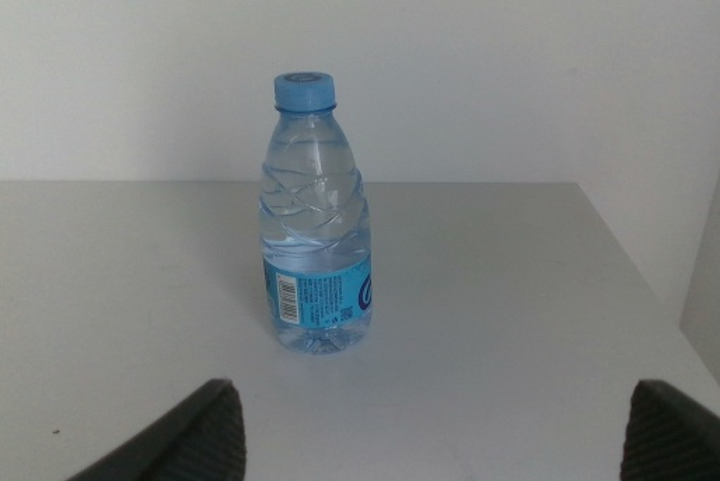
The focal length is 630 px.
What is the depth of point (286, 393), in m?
0.380
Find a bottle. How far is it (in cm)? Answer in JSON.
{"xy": [313, 204], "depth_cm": 35.2}
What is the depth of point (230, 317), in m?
0.445
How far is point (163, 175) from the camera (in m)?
0.648
